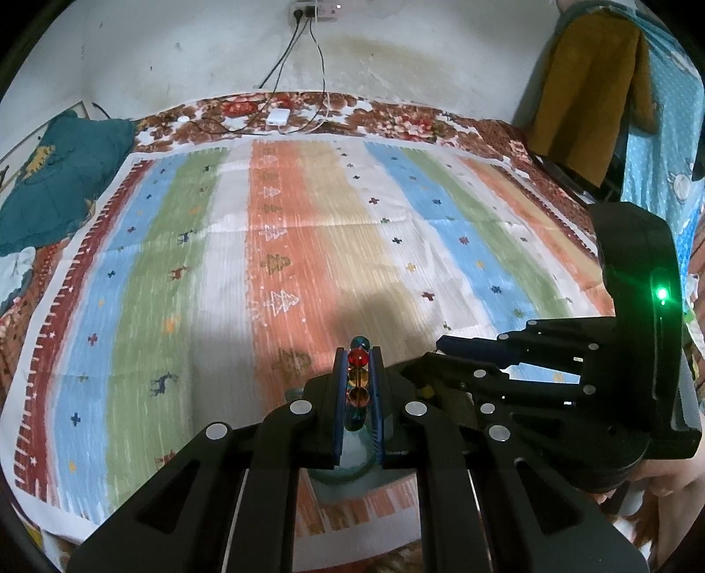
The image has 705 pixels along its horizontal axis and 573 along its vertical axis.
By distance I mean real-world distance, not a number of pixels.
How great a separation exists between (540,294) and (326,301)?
0.38 meters

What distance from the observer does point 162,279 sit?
300 millimetres

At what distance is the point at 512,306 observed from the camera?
14.69 inches

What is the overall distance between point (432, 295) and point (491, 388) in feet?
0.82

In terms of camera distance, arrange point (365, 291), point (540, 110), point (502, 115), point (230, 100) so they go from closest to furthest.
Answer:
1. point (365, 291)
2. point (230, 100)
3. point (540, 110)
4. point (502, 115)

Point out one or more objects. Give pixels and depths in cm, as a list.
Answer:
- striped cloth [309, 229]: 41.3 cm

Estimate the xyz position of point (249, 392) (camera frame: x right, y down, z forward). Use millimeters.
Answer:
(-105, 98, 236)

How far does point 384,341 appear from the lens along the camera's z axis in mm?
303

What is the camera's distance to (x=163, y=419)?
189mm

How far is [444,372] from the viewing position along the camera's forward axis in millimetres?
153

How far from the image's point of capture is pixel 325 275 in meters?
0.35

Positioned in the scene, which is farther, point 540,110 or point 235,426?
point 540,110

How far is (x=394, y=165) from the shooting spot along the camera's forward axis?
64.3cm

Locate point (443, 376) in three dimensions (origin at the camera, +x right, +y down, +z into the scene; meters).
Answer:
(0.052, 0.051, 0.152)

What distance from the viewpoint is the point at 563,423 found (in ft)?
0.25

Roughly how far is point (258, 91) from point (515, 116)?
1.28 meters

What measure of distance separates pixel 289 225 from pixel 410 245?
19.7 cm

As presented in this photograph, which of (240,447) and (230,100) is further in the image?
(230,100)
